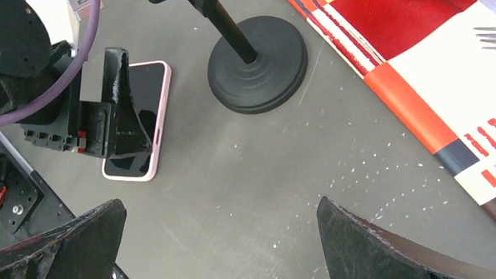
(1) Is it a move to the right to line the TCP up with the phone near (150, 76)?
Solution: No.
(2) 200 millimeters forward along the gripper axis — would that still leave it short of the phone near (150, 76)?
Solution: Yes.
